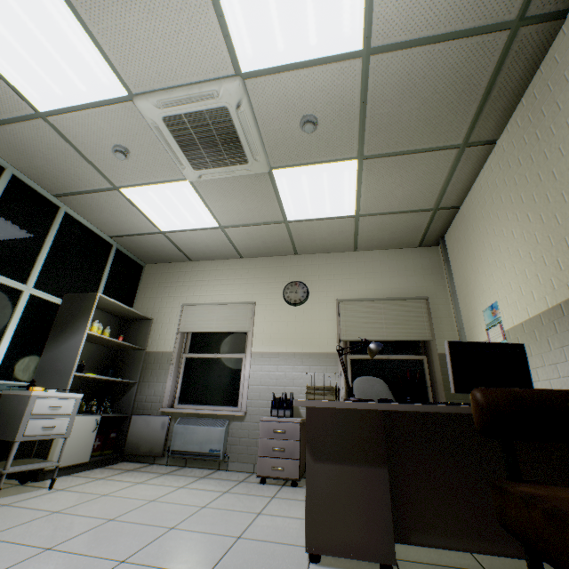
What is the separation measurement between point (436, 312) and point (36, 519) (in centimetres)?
473

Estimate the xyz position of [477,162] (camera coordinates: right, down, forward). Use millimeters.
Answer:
(2052, -1297, 3020)

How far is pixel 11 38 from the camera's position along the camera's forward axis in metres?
2.15

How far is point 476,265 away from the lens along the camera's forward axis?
10.9 feet

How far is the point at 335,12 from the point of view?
193 centimetres

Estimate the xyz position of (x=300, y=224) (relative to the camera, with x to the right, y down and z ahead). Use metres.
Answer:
(0.23, -0.88, 4.17)

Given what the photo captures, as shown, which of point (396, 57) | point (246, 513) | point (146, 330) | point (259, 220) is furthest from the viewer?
point (146, 330)

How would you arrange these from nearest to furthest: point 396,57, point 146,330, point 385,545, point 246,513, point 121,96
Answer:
point 385,545, point 396,57, point 246,513, point 121,96, point 146,330

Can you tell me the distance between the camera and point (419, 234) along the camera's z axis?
427 cm

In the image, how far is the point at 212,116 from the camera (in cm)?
259

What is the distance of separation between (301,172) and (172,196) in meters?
1.73

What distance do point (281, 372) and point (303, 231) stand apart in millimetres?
2148

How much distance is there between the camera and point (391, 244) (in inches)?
180

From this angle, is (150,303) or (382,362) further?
(150,303)

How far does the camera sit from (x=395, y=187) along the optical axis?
3402mm

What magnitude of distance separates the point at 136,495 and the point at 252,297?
2937 millimetres

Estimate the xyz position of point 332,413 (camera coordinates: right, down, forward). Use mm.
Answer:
(326, 869, 1912)

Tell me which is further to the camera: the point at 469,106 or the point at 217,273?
the point at 217,273

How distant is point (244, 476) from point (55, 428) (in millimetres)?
2165

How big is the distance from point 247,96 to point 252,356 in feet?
11.2

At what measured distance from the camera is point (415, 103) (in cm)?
247

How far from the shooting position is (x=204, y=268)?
17.4ft

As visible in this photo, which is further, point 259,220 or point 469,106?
point 259,220
